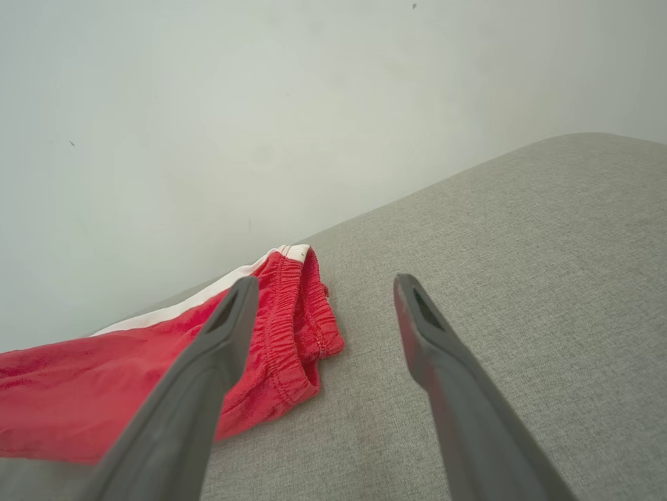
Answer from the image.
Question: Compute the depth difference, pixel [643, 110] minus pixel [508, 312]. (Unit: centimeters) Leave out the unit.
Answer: 34.3

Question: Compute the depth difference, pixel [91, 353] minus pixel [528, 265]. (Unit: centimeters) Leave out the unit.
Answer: 4.3

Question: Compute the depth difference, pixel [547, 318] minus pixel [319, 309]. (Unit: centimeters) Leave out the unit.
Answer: -4.5

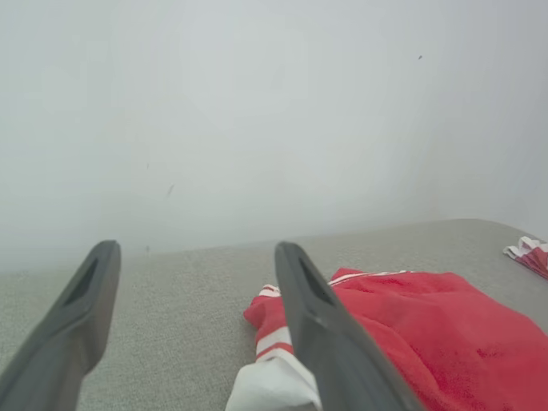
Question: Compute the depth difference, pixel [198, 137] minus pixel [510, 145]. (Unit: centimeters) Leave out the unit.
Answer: -33.5

